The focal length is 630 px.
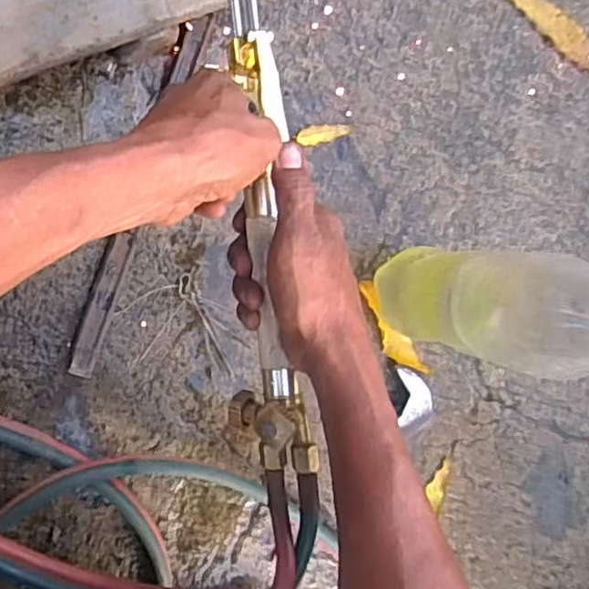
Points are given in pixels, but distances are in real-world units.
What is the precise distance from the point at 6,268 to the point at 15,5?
0.328 meters

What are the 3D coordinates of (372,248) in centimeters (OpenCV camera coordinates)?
(7.8, -5.0, 66.9)

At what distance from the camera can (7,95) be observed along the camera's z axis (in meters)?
0.518

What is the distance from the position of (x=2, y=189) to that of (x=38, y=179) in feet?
0.054

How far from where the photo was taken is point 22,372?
1.804 ft

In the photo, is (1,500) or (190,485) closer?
(1,500)

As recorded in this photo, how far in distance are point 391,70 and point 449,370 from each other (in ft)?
1.049

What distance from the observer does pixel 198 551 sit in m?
0.630

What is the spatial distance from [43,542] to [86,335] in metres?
0.190

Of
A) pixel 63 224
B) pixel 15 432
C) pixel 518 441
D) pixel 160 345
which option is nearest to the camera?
pixel 63 224

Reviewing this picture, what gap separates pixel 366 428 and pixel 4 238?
221 millimetres

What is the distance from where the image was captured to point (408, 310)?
0.615 meters

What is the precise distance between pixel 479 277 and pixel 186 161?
302 mm

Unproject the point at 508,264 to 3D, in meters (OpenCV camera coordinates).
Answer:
(0.160, -0.025, 0.513)

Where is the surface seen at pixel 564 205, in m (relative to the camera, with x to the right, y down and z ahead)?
(0.292, -0.102, 0.743)

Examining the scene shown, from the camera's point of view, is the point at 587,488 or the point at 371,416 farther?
the point at 587,488

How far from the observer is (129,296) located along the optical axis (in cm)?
58.2

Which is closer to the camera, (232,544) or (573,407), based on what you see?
(232,544)

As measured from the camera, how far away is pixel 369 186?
0.662 meters

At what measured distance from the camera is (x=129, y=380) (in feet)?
1.929

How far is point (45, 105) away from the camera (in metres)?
0.533

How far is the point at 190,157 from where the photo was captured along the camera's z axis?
304 millimetres

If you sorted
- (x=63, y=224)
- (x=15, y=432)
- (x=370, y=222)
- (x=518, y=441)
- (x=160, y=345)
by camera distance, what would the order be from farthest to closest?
(x=518, y=441) → (x=370, y=222) → (x=160, y=345) → (x=15, y=432) → (x=63, y=224)
